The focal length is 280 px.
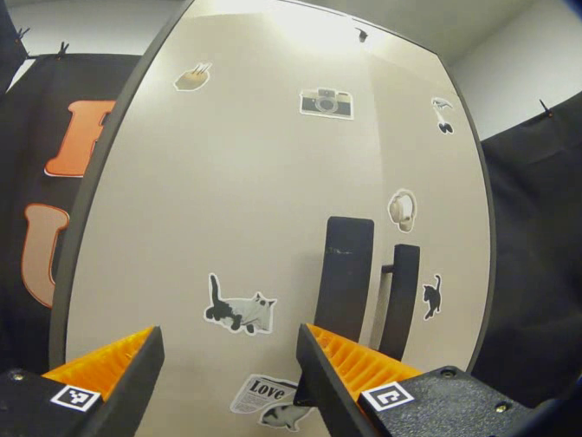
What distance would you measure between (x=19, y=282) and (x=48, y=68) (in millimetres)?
883

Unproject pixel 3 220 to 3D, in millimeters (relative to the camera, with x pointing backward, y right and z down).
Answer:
(-461, -799, 25)

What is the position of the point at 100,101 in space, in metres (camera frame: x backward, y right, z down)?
(-0.647, -0.583, -0.425)

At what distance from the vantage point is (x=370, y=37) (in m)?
0.373

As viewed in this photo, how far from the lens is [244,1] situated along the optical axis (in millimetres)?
330

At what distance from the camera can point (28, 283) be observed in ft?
1.595

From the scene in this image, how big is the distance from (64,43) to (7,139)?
0.619 meters

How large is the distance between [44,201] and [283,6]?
31.58 inches

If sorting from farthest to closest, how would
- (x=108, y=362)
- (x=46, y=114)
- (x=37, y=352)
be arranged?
(x=46, y=114)
(x=37, y=352)
(x=108, y=362)

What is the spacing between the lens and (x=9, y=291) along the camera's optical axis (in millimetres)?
450

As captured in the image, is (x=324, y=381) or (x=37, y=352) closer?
(x=324, y=381)

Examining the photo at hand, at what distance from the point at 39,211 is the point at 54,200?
64mm

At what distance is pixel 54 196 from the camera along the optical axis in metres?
0.555

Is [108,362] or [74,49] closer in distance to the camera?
[108,362]

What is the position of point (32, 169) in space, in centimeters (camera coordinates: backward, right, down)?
(-52.9, -73.8, -15.5)

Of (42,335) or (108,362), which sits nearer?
(108,362)

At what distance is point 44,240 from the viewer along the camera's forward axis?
52.9 centimetres

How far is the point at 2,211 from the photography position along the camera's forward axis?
0.462 meters

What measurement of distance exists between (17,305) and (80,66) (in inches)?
37.98

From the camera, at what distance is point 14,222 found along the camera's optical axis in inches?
19.06

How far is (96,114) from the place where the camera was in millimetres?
636

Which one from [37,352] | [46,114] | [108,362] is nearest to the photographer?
[108,362]

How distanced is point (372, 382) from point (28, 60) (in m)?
1.357
